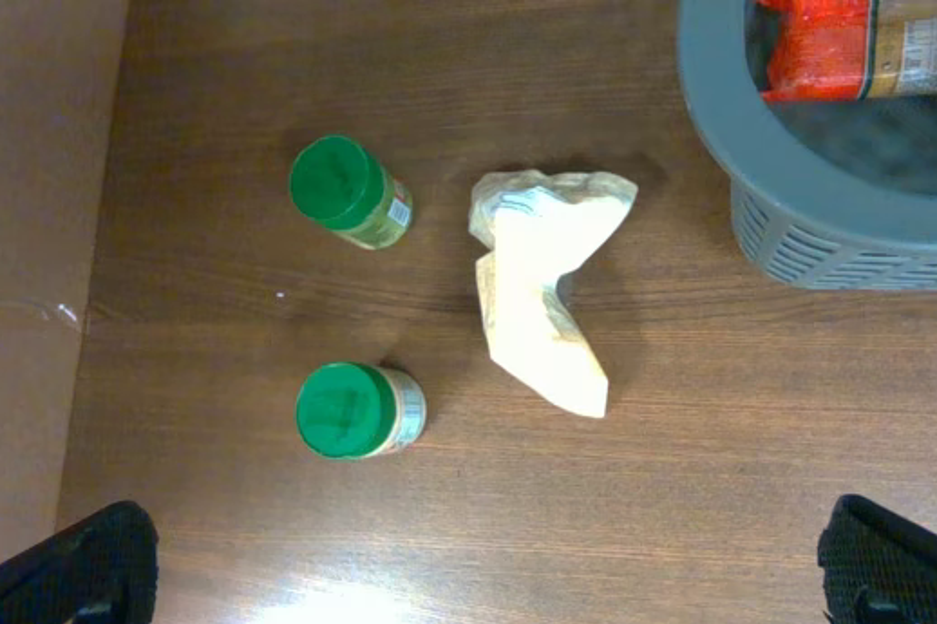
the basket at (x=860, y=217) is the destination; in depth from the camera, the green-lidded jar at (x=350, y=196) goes closer
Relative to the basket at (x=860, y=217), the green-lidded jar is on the left in the image.
